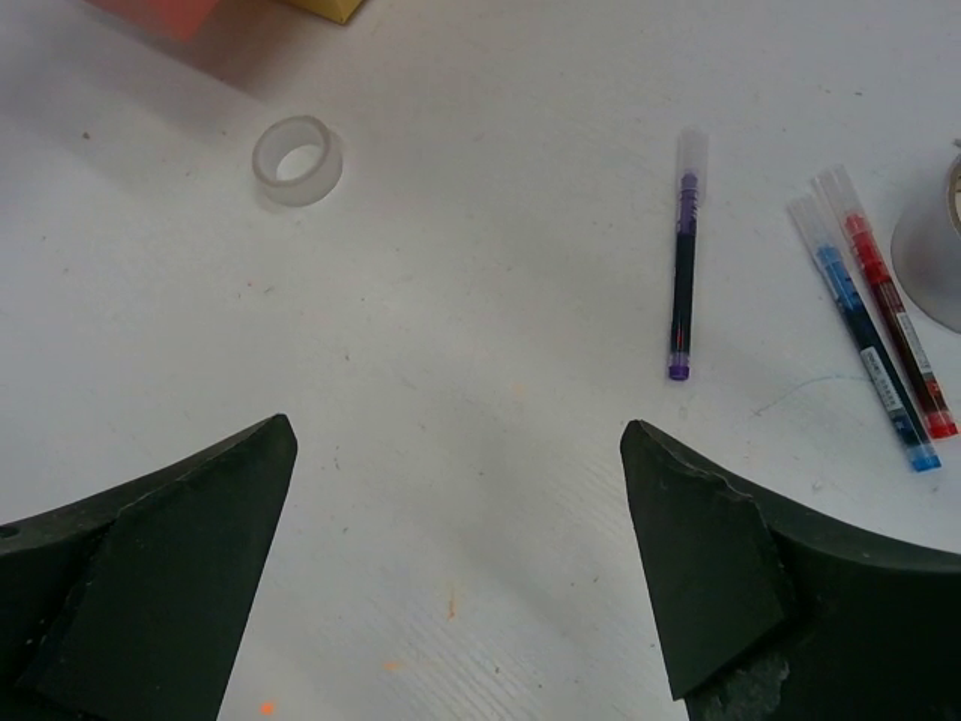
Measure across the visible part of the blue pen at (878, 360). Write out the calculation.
True size ≈ 14.1 cm
Endpoints: (800, 199), (931, 469)
Apparent size = √((931 − 800)² + (469 − 199)²) = 300 px
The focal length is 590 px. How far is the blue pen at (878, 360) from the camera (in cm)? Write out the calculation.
Distance = focal length × true size ÷ apparent size = 590 × 14.1 ÷ 300 = 27.7 cm
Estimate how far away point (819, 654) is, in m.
0.065
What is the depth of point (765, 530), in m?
0.081
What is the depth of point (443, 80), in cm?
36.5
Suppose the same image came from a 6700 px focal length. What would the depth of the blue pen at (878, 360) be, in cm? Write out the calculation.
Distance = focal length × true size ÷ apparent size = 6700 × 14.1 ÷ 300 = 314.9 cm
